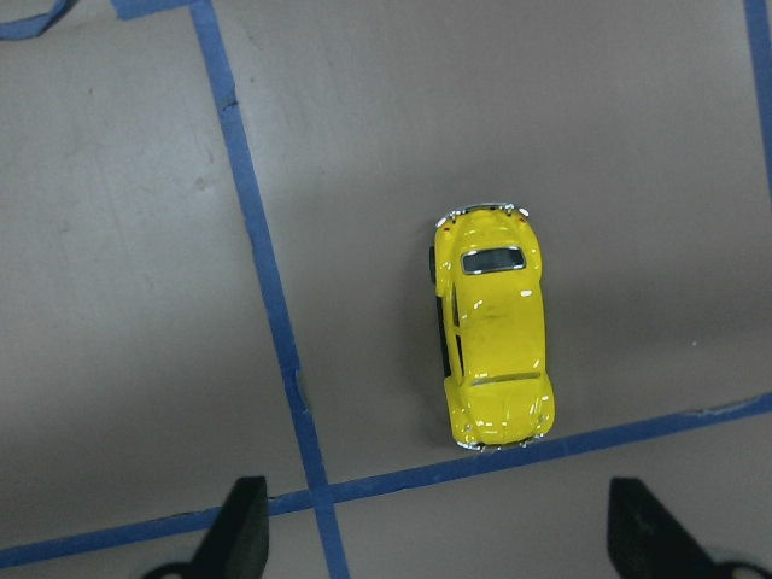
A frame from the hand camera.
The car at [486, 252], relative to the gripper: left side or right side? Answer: Right
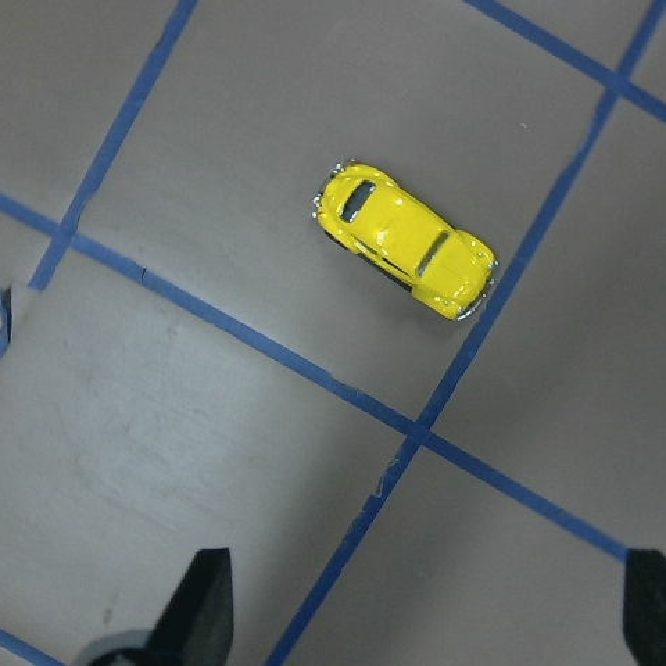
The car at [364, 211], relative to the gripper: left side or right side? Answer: Left
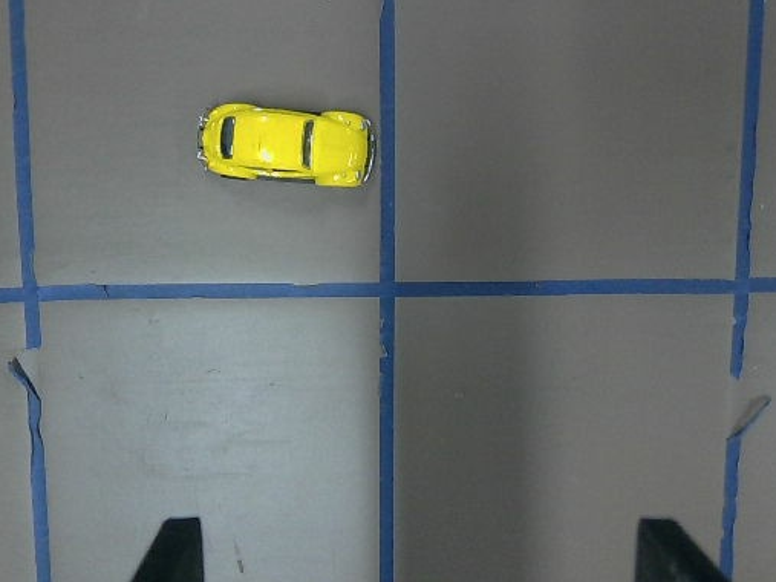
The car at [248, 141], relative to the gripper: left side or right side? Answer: Left
